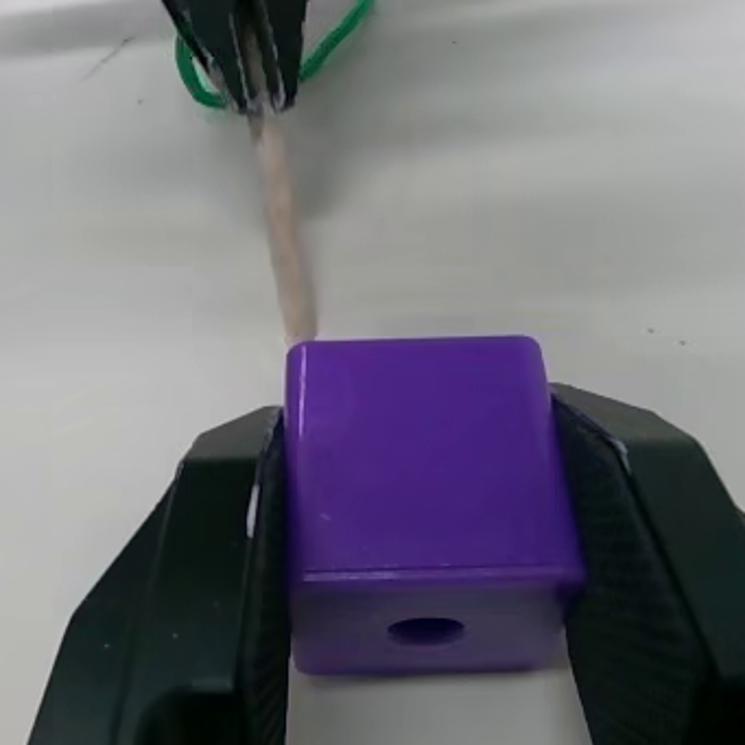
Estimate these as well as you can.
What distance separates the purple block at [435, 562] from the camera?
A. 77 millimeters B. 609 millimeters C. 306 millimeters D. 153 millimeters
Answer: A
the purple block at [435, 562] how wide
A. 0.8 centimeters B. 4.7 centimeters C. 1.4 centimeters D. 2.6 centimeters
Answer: D
